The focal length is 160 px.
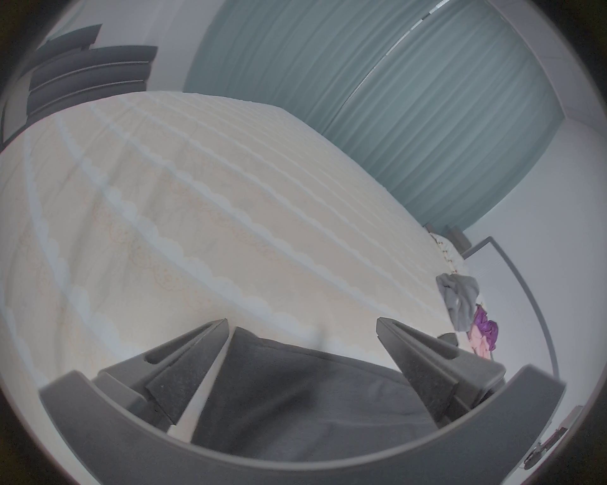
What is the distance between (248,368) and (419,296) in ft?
1.24

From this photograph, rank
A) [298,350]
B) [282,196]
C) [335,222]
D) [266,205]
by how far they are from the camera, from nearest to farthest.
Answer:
[298,350] → [266,205] → [282,196] → [335,222]

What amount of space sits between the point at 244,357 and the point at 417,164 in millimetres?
1613

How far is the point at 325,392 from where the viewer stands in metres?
0.10

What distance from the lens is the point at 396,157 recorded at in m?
1.15

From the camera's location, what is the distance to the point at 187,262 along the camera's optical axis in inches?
4.45

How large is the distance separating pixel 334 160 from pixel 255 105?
0.45 meters

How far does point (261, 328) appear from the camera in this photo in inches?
4.59

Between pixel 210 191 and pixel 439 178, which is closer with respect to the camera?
pixel 210 191

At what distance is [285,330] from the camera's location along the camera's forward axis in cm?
12.6

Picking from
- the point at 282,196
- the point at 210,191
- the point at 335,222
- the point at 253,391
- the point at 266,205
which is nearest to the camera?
the point at 253,391

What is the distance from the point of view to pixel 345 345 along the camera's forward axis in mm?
145

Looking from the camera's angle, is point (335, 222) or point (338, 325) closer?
point (338, 325)

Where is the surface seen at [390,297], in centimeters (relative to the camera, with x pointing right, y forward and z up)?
(14.4, 24.3, -9.0)

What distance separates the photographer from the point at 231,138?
0.27 m

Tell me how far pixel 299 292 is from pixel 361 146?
1.40 meters

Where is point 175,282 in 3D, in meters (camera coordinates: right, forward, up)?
(-0.093, 0.100, -0.029)

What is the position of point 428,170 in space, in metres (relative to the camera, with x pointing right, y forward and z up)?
(1.079, 1.117, 0.617)

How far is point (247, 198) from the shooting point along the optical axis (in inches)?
7.66

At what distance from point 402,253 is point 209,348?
0.47 meters

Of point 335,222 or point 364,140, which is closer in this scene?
point 335,222

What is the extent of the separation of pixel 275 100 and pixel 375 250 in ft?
4.92

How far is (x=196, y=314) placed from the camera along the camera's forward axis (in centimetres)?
9.7
